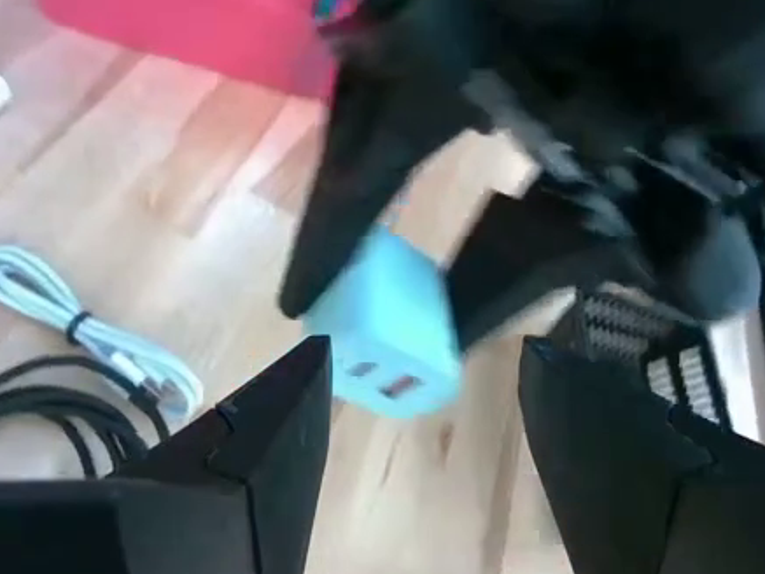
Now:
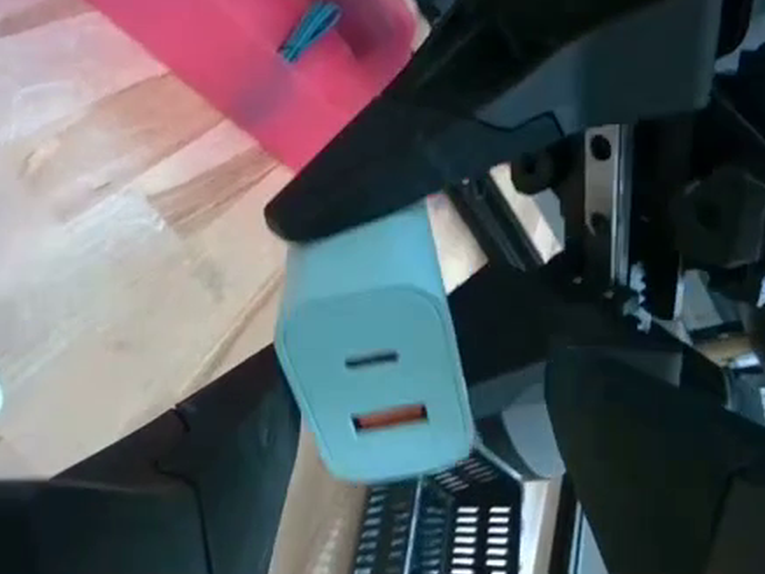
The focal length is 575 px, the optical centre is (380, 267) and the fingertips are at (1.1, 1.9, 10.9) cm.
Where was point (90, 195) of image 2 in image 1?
[205, 206]
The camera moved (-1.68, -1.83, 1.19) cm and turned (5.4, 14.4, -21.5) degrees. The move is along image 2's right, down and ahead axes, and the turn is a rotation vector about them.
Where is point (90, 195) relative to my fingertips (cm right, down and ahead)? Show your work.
Same point in image 1: (205, 206)
Lens distortion: small
Without the rotation = (205, 206) rotated by (-5.4, -14.4, 21.5) degrees = (66, 161)
Parallax in y = 161 - 195 = -34 px
Pixels from centre = 161 - 267 = -106 px
Depth = (focal length · move down - pixels from centre · move ahead) / parallax = (575 · (-1.83) - (-106) · 1.19) / (-34) = (-1052.25 - (-126.14)) / (-34) = -926.11 / (-34) = 27.2 cm
Right of the camera ≈ -13.9 cm
Down from the camera ≈ -3.5 cm
From the fingertips = (right, down, depth) - fingertips = (-13.9, -3.5, 27.2) - (1.1, 1.9, 10.9) = (-15.0, -5.4, 16.3) cm
Is that point where the fingertips would close? no
